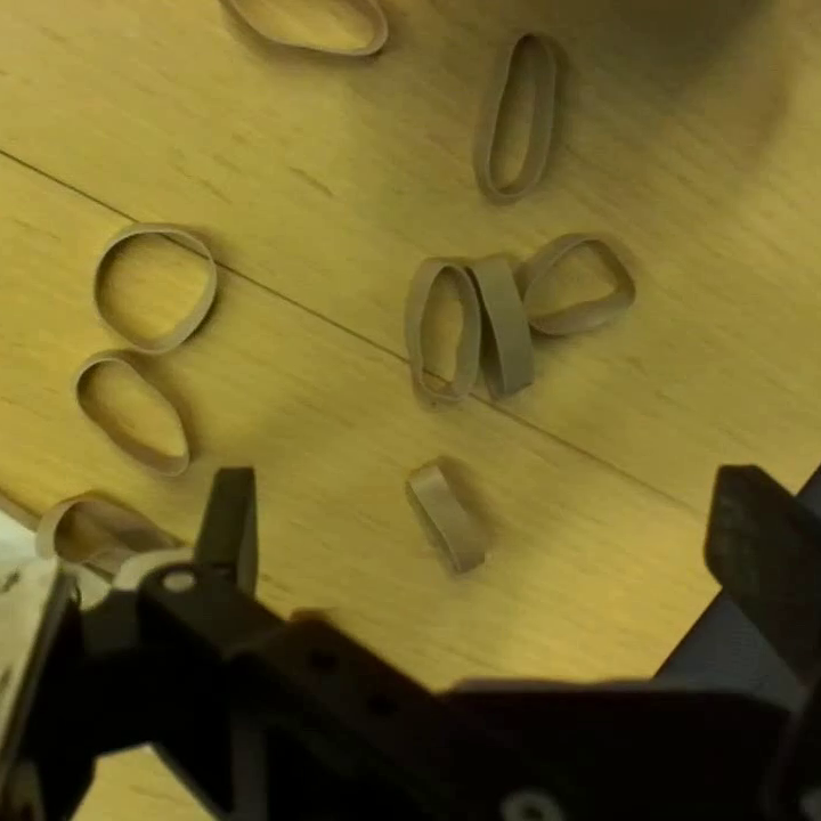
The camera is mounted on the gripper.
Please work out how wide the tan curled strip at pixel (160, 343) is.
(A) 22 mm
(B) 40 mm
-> B
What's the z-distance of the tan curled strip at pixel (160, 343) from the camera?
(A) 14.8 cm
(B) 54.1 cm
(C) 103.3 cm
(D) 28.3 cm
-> D
